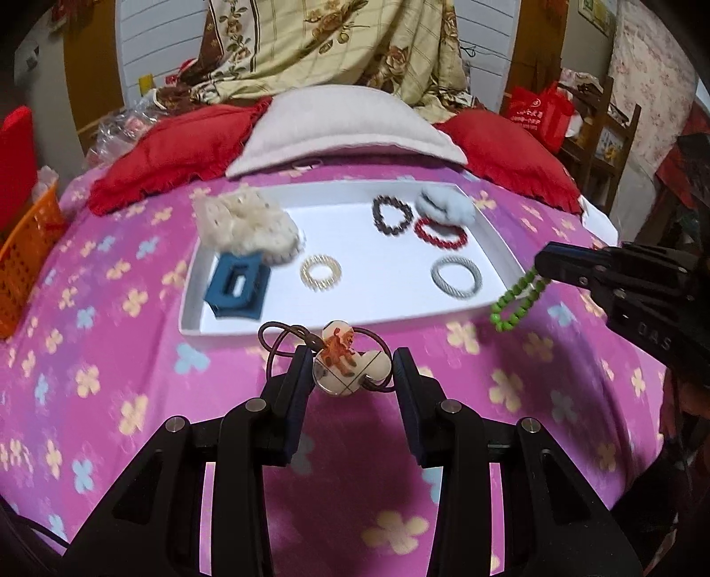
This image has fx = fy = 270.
In this image, the depth of the point at (x=393, y=294) is roughly 0.263 meters.
In this image, the depth of the point at (x=342, y=151) is roughly 0.423 meters.
In this image, the depth of the point at (x=298, y=290) is roughly 0.260 meters.
In this image, the depth of the point at (x=330, y=313) is roughly 0.245 meters.
In this image, the depth of the point at (x=319, y=487) is roughly 0.153 meters.
